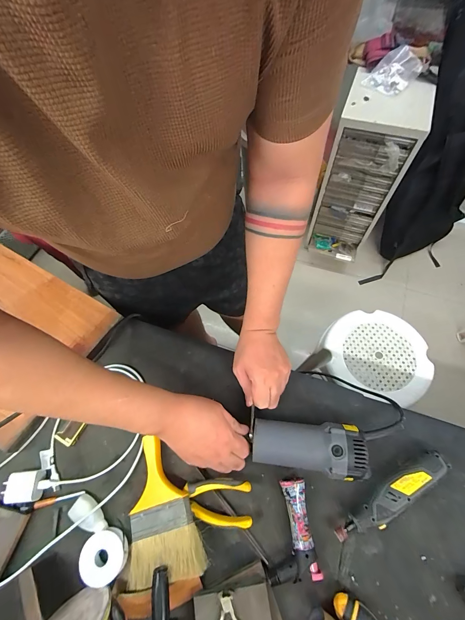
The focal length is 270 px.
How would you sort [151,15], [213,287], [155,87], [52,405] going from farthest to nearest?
[213,287]
[52,405]
[155,87]
[151,15]

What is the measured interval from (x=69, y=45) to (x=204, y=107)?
0.099m

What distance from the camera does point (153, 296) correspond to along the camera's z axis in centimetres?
60.1

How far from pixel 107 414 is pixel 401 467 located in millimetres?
461

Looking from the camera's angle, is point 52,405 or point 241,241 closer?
point 52,405

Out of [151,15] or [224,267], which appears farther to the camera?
[224,267]

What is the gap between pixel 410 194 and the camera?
1240 millimetres

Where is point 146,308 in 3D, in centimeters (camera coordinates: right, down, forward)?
(-20.2, -0.4, 63.6)

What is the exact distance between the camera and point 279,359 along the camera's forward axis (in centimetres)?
45.3

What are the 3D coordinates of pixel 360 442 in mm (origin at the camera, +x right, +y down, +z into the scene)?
(188, 194, 399)

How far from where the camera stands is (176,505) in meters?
0.400

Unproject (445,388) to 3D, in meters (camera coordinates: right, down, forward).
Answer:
(0.969, 0.356, 1.238)

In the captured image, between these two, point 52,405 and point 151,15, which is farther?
point 52,405

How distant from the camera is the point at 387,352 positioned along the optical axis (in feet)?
2.759

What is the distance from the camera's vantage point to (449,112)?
1.021m

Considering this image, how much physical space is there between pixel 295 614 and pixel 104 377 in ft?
1.373

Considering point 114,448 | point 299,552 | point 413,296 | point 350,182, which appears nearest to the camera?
point 299,552

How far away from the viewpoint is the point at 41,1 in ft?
0.405

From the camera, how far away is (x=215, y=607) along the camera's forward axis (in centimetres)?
35.6

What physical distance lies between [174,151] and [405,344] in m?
0.875

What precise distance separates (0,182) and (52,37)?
9.4 centimetres

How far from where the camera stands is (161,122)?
8.45 inches

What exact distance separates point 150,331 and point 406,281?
4.602 feet
